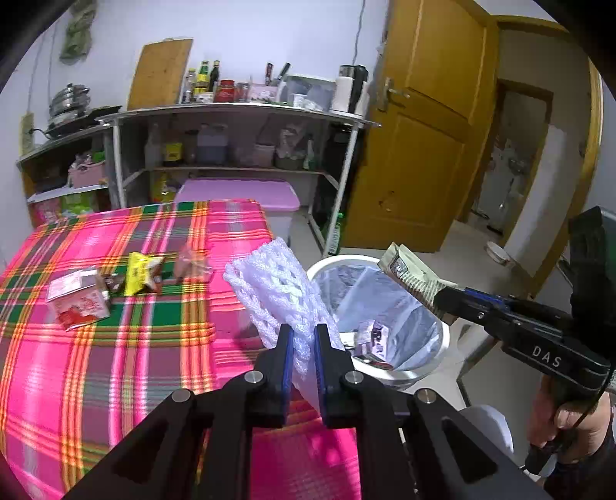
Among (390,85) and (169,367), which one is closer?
(169,367)

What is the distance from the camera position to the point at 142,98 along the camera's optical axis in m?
0.772

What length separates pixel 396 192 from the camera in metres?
1.206

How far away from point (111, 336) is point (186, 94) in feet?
4.216

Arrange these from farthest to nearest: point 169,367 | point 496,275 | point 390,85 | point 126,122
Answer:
point 496,275
point 390,85
point 126,122
point 169,367

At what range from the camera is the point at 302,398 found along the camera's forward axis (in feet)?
0.597

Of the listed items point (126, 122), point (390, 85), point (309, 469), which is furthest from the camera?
point (390, 85)

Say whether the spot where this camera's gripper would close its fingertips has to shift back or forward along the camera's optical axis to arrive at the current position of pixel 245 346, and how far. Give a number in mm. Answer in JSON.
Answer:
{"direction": "forward", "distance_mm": 84}

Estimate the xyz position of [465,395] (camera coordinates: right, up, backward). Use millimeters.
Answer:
(638, -502, -680)

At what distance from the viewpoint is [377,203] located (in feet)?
4.009

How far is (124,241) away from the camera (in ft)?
0.998

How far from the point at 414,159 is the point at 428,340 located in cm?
111.0

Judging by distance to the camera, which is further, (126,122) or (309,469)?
(126,122)

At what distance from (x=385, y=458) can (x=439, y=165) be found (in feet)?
4.881

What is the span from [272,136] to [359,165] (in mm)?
519

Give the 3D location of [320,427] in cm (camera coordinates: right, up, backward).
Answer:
(1.2, -13.0, -16.3)

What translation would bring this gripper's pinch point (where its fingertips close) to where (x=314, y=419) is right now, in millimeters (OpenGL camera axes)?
(8, -90, -37)

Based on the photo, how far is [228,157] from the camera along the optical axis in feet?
3.564

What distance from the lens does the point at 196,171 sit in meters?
1.100

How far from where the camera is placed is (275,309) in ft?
0.386

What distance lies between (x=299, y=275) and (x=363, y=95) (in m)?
0.928

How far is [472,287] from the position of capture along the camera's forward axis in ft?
4.303

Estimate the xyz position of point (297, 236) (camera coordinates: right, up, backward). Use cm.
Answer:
(-4.4, 19.1, -140.0)

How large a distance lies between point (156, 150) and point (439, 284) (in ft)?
4.280

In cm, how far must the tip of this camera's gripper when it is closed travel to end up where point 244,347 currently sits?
10.9

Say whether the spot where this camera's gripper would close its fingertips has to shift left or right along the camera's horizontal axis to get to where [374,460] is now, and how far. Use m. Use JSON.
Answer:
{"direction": "right", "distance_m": 0.017}

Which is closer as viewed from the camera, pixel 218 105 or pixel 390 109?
pixel 218 105
